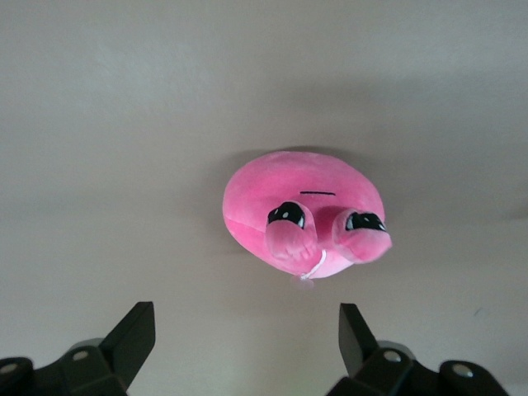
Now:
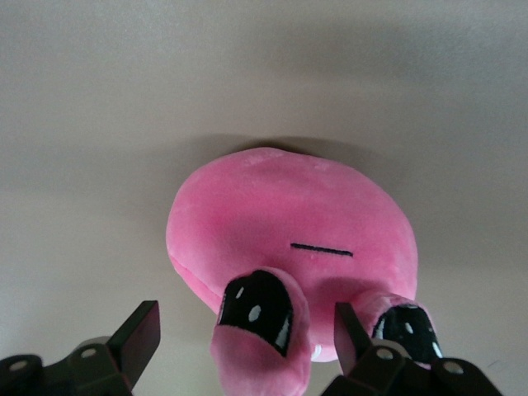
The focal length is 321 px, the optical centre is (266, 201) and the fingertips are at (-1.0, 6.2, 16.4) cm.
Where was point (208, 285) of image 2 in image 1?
[255, 227]
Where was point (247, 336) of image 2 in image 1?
[283, 221]
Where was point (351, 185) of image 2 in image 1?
[331, 163]
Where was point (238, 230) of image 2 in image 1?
[270, 190]
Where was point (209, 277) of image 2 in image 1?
[255, 221]
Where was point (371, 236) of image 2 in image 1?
[345, 185]
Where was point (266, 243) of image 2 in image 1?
[287, 194]
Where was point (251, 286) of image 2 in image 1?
[281, 207]
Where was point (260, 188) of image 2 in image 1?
[279, 167]
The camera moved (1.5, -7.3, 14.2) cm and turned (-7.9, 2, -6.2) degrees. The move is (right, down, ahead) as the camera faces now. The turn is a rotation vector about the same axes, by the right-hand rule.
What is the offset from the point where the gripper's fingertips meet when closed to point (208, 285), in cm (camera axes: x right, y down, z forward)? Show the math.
Match in image 1: (255, 227)
Lens distortion: small
Without the rotation = (255, 227) rotated by (7.9, -2, 6.2) degrees = (243, 181)
Disparity in y = 181 - 285 = -104 px
Pixels from centre = 181 - 201 = -20 px
Depth = (focal length * move down - pixels from centre * move ahead) / disparity = (321 * (-7.3) - (-20) * 14.2) / (-104) = (-2343.3 - (-284)) / (-104) = -2059.3 / (-104) = 19.8 cm
Right of the camera = (x - centre x) * depth / focal length = (208 - 266) * 19.8 / 321 = -3.6 cm
Down from the camera = (y - centre y) * depth / focal length = (285 - 201) * 19.8 / 321 = 5.2 cm
Offset = (right, down, depth) - fingertips = (-3.6, 5.2, 19.8) - (-1.0, 6.2, 16.4) = (-2.6, -1.0, 3.4) cm
Is that point where the fingertips would close? no
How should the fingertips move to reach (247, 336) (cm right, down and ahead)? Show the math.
Match in image 1: (283, 221)
Lens distortion: small
Without the rotation = (283, 221) rotated by (7.9, -2, 6.2) degrees = (272, 178)
Disparity in y = 178 - 336 = -158 px
Pixels from centre = 178 - 201 = -23 px
Depth = (focal length * move down - pixels from centre * move ahead) / disparity = (321 * (-7.3) - (-23) * 14.2) / (-158) = (-2343.3 - (-326.6)) / (-158) = -2016.7 / (-158) = 12.8 cm
Right of the camera = (x - centre x) * depth / focal length = (247 - 266) * 12.8 / 321 = -0.8 cm
Down from the camera = (y - centre y) * depth / focal length = (336 - 201) * 12.8 / 321 = 5.4 cm
Offset = (right, down, depth) - fingertips = (-0.8, 5.4, 12.8) - (-1.0, 6.2, 16.4) = (0.2, -0.8, -3.6) cm
Is that point where the fingertips would close? maybe
